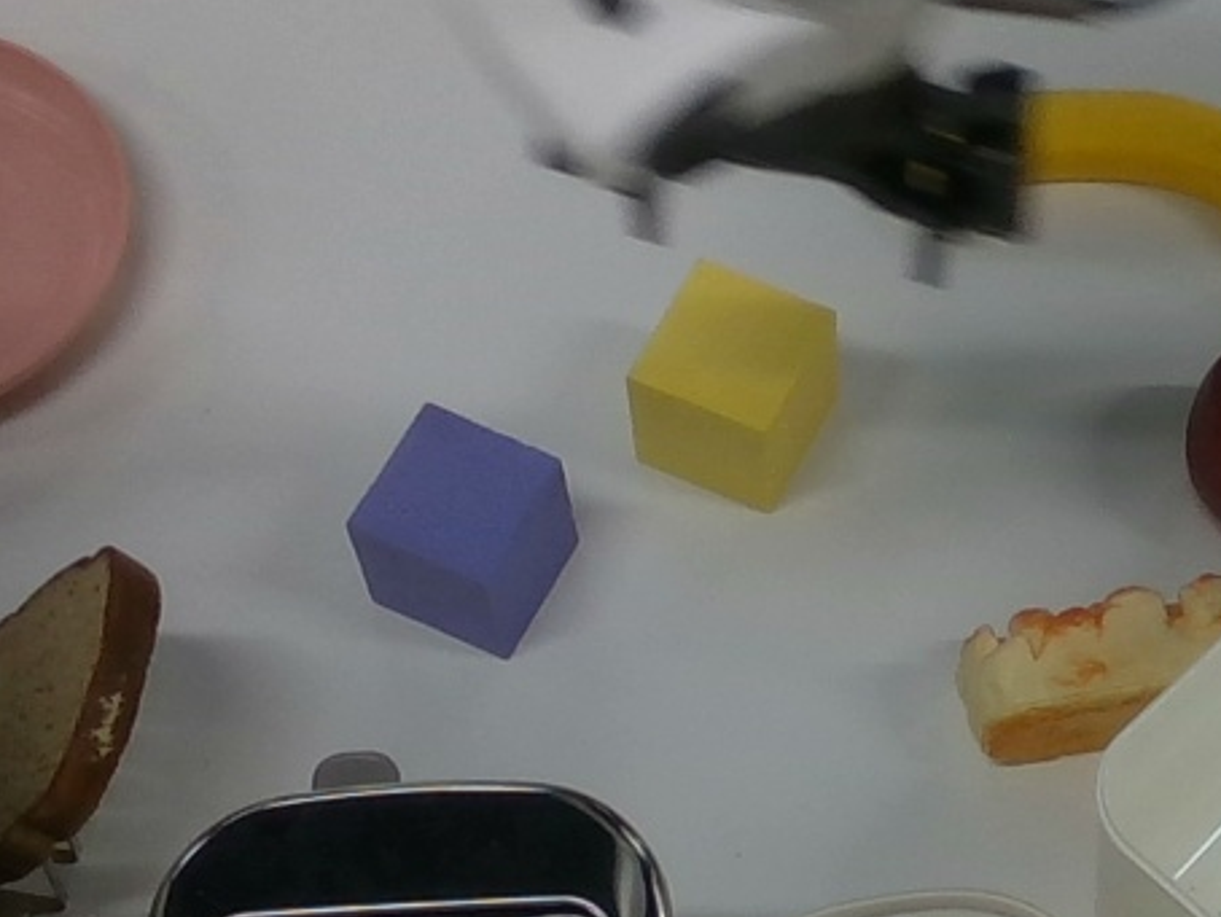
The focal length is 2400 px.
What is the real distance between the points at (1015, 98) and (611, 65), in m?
0.156
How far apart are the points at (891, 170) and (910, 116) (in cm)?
4.4
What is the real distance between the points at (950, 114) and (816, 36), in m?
0.115
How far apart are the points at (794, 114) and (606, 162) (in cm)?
7.2
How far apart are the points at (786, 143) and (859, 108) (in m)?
0.024
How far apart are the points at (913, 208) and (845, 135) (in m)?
0.080
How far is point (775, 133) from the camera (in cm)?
65.7
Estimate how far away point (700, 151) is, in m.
0.715
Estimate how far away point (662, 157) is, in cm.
72.3
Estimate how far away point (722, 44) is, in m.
0.583
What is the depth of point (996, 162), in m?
0.702
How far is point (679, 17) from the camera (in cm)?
58.4
